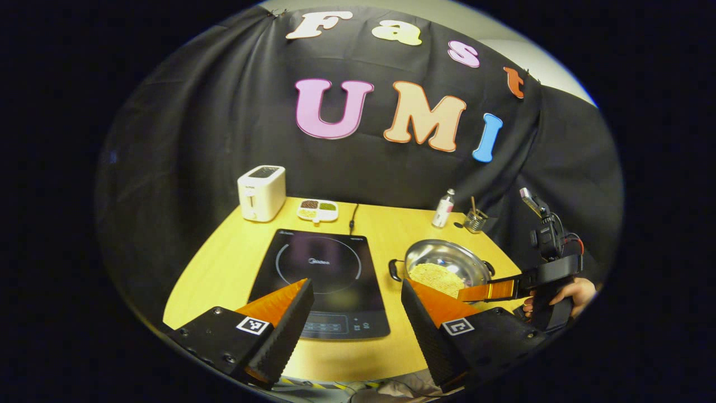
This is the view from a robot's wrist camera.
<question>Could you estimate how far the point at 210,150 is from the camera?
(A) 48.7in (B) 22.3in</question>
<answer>(B)</answer>
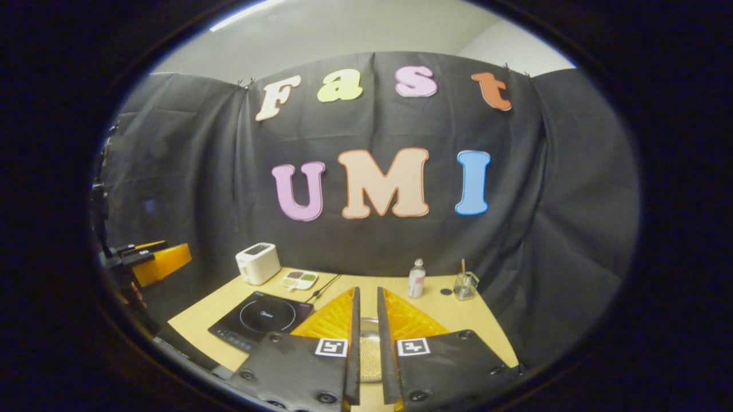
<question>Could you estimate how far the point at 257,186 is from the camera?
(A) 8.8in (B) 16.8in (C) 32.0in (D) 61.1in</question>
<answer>(C)</answer>
